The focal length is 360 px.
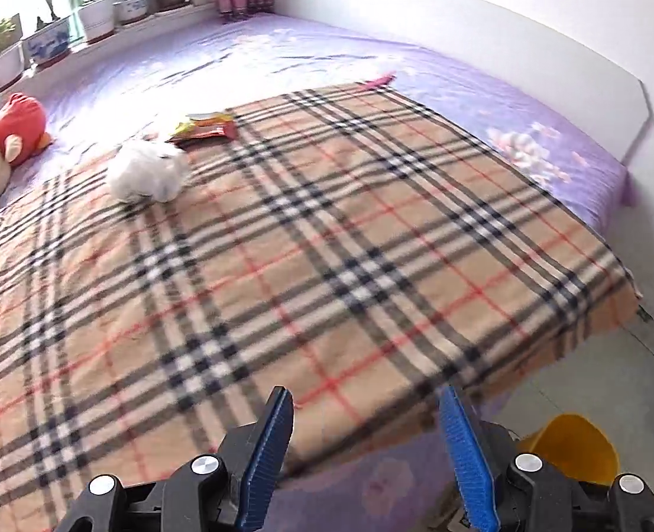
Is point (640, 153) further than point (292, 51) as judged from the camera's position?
No

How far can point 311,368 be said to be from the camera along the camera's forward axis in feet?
0.551

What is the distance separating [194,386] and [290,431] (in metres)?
0.078

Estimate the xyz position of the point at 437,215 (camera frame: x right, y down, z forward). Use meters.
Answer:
(0.076, -0.036, 0.242)

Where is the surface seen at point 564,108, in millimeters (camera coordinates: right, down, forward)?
(728, -526, 896)

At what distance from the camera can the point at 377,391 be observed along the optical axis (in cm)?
15.8

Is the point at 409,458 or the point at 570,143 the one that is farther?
the point at 570,143

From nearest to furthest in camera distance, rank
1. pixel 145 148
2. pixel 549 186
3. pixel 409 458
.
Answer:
pixel 145 148
pixel 409 458
pixel 549 186

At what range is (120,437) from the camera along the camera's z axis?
143 millimetres

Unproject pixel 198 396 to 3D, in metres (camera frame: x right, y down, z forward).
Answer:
(-0.063, 0.060, 0.159)

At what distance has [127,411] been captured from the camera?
0.500 feet

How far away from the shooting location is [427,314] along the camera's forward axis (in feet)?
0.614

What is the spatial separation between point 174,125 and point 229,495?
0.358 meters

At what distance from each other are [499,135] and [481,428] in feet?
3.090

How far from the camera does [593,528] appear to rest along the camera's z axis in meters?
0.048

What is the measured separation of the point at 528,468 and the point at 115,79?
1637mm

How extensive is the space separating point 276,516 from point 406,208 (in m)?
0.328

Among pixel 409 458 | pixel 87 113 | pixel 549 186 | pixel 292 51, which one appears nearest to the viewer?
pixel 409 458

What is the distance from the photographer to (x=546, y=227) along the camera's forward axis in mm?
236

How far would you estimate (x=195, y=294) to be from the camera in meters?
0.201

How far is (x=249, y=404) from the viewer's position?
0.156m

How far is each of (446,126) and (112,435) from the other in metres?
0.379

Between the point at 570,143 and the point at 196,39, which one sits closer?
the point at 570,143
